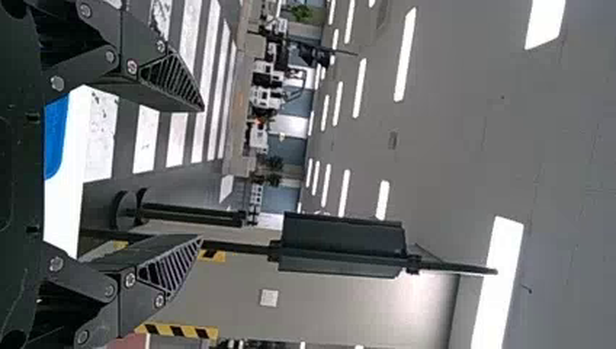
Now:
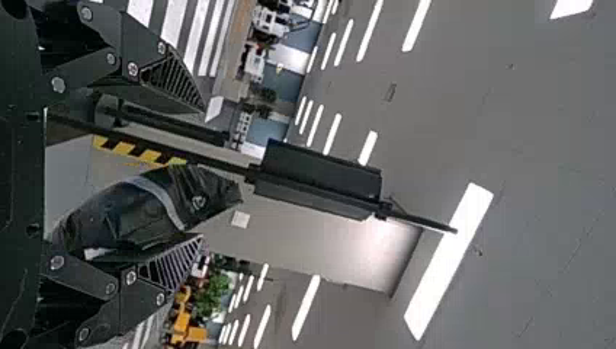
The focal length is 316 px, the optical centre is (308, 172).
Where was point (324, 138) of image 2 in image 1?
[338, 196]
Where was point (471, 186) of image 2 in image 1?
[498, 220]
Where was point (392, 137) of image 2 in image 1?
[404, 185]
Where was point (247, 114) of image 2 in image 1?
[258, 185]
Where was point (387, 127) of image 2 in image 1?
[397, 175]
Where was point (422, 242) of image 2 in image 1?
[462, 289]
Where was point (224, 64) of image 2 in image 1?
[230, 145]
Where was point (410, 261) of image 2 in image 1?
[455, 311]
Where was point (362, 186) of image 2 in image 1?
[386, 243]
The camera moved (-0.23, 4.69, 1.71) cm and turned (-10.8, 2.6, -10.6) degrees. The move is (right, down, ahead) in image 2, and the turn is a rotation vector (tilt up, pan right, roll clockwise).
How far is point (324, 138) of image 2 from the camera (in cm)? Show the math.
Match in image 1: (338, 196)
Lens distortion: small
Corrected for the turn = (338, 196) rotated by (10.8, -2.6, 10.6) degrees = (324, 140)
Parallax in y = 140 - 138 = 2 px, too small to triangulate
Depth by eye ≈ 723.3 cm
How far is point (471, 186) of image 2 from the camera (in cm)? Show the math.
Match in image 1: (498, 220)
Lens distortion: small
Corrected for the turn = (498, 220) rotated by (10.8, -2.6, 10.6) degrees = (469, 191)
Parallax in y = 191 - 186 = 5 px, too small to triangulate
Depth by eye ≈ 230.4 cm
